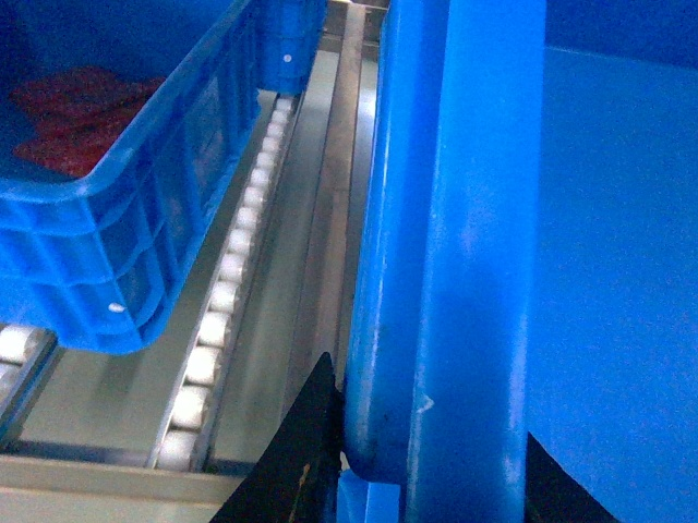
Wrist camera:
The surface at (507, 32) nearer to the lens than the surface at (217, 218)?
yep
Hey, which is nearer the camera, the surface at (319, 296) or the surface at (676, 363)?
the surface at (676, 363)
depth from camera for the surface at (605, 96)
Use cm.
25.5 centimeters
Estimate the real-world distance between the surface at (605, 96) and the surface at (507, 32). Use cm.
23.0 centimeters
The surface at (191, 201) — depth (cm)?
37.4 centimeters
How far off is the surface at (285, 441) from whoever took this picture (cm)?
7.1 centimeters
